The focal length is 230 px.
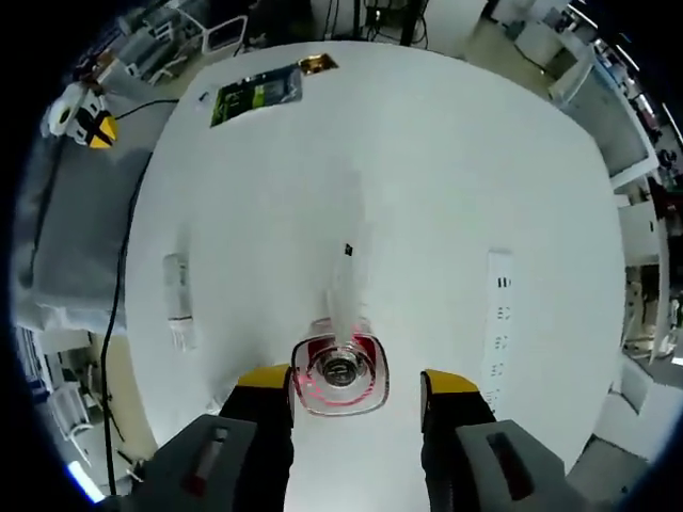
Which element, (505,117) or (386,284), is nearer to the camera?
(386,284)

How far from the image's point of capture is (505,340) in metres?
0.253

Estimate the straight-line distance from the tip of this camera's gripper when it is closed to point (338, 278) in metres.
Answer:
0.130

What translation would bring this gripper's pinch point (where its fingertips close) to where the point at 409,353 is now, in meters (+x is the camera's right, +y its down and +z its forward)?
(0.051, 0.044, 0.117)

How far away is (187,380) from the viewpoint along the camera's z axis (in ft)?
0.736

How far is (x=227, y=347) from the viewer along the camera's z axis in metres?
0.233

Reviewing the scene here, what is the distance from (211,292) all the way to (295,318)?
113 millimetres

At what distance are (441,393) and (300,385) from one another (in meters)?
0.071

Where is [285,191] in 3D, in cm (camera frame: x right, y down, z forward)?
(-8.5, -9.2, 25.1)

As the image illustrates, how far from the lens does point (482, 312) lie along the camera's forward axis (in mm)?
253

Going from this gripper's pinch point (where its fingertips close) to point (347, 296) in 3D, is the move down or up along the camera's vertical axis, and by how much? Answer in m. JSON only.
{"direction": "up", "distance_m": 0.025}

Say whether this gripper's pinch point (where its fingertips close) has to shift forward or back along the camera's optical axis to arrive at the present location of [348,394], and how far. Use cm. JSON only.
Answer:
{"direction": "back", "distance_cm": 2.7}

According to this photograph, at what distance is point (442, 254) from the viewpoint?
256 millimetres

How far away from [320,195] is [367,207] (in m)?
0.057

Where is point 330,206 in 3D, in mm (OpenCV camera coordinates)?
(-30, -71, 253)

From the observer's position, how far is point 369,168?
0.259m

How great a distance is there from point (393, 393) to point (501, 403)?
18.6cm

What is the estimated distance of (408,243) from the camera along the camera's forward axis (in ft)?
0.834

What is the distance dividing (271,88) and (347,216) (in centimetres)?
26.7

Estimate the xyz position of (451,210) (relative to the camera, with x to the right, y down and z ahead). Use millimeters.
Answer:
(121, -72, 261)

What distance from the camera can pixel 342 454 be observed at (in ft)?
0.751

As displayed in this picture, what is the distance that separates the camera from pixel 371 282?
249 millimetres

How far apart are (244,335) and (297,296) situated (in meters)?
0.083

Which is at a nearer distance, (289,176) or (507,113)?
(289,176)
